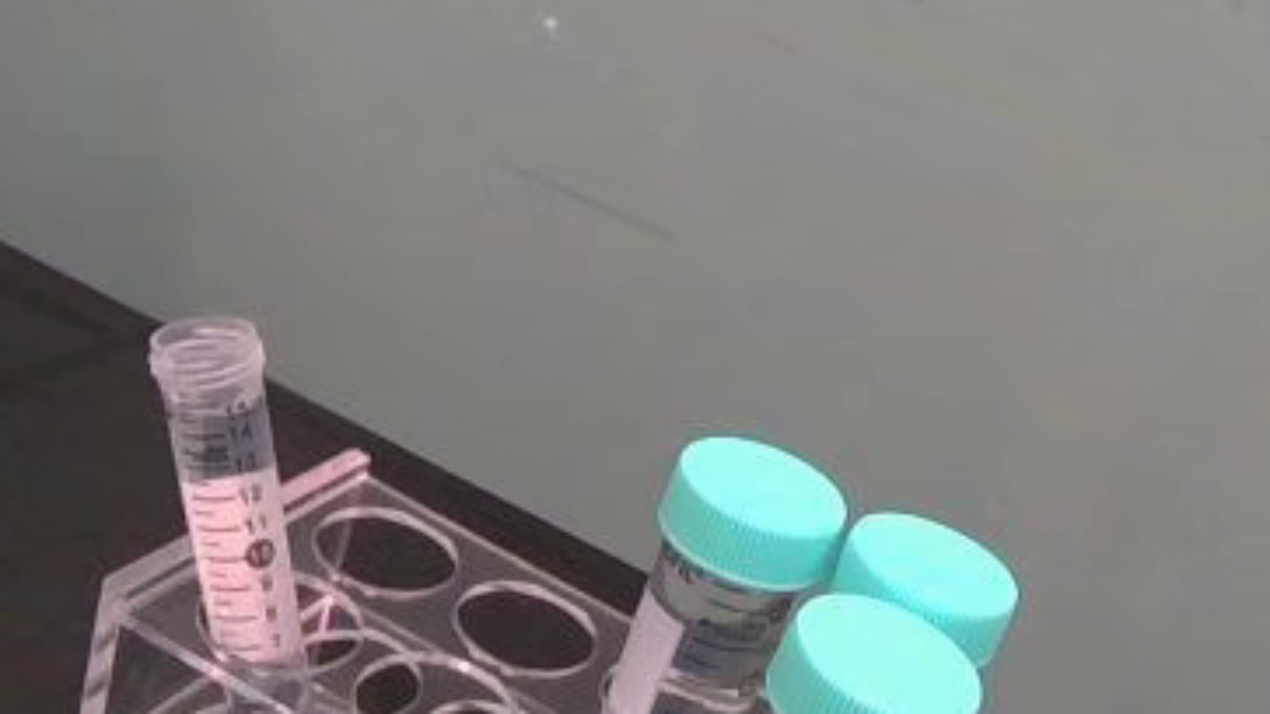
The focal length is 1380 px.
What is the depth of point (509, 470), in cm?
87.7
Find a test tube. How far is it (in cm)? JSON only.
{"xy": [208, 358], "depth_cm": 23.2}
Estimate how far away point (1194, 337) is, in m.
0.713
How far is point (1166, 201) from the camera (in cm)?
69.3
